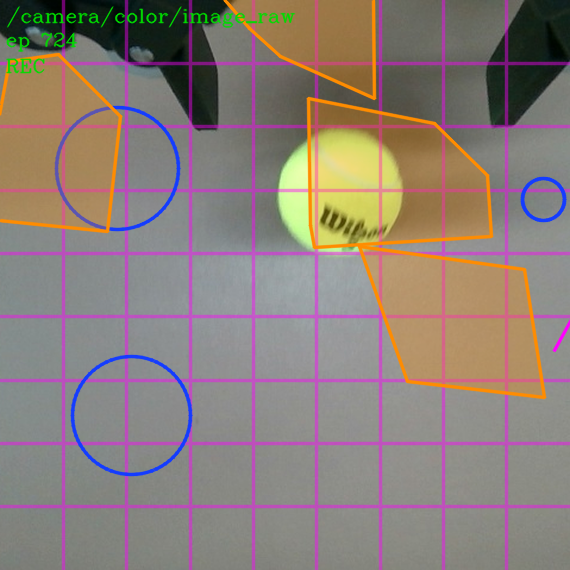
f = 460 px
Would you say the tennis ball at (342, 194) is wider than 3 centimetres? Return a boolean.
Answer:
true
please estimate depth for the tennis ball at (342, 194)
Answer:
24.0 centimetres
